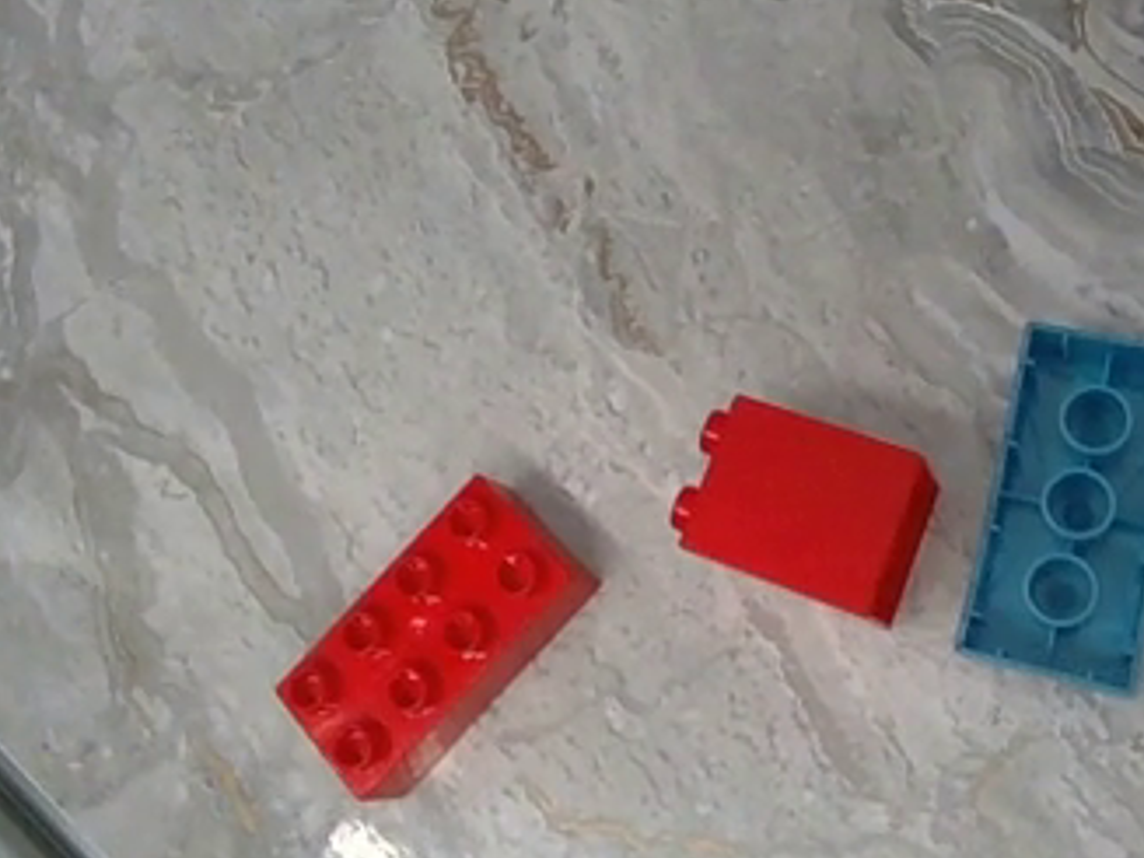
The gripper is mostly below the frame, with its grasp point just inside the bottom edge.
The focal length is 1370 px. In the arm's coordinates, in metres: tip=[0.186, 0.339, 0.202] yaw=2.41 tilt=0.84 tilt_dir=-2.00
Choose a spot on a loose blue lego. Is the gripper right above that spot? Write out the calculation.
Loose blue lego: pixel (1079, 502)
Spot straight below the gripper: (959, 832)
Gap right in the picture ~ 0.029 m
Gap up in the picture ~ 0.056 m
Picture right, in the arm's axes = (cos(yaw), sin(yaw)) = (cos(2.41), sin(2.41)) = (-0.744, 0.668)
Picture up, in the arm's axes = (-sin(yaw), cos(yaw)) = (-0.668, -0.744)
Move = gap right * picture right + gap up * picture up = 0.029 * (-0.744, 0.668) + 0.056 * (-0.668, -0.744) = (-0.059, -0.022) m
New position = tip + move = (0.186, 0.339) + (-0.059, -0.022) = (0.127, 0.317) m
Length of the move = sqrt((-0.059)**2 + (-0.022)**2) = 0.063 m
Lined up (within 0.02 m)? 0.063 >= 0.02, so no
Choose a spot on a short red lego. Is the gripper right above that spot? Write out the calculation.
Short red lego: pixel (813, 502)
Spot straight below the gripper: (959, 832)
Gap right in the picture ~ -0.018 m
Gap up in the picture ~ 0.058 m
Picture right, in the arm's axes = (cos(yaw), sin(yaw)) = (cos(2.41), sin(2.41)) = (-0.744, 0.668)
Picture up, in the arm's axes = (-sin(yaw), cos(yaw)) = (-0.668, -0.744)
Move = gap right * picture right + gap up * picture up = -0.018 * (-0.744, 0.668) + 0.058 * (-0.668, -0.744) = (-0.025, -0.055) m
New position = tip + move = (0.186, 0.339) + (-0.025, -0.055) = (0.161, 0.284) m
Length of the move = sqrt((-0.025)**2 + (-0.055)**2) = 0.060 m
Lined up (within 0.02 m)? 0.060 >= 0.02, so no
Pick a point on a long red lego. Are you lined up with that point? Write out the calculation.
Long red lego: pixel (439, 635)
Spot straight below the gripper: (959, 832)
Gap right in the picture ~ -0.098 m
Gap up in the picture ~ 0.039 m
Picture right, in the arm's axes = (cos(yaw), sin(yaw)) = (cos(2.41), sin(2.41)) = (-0.744, 0.668)
Picture up, in the arm's axes = (-sin(yaw), cos(yaw)) = (-0.668, -0.744)
Move = gap right * picture right + gap up * picture up = -0.098 * (-0.744, 0.668) + 0.039 * (-0.668, -0.744) = (0.047, -0.094) m
New position = tip + move = (0.186, 0.339) + (0.047, -0.094) = (0.233, 0.245) m
Length of the move = sqrt(0.047**2 + (-0.094)**2) = 0.105 m
Lined up (within 0.02 m)? 0.105 >= 0.02, so no
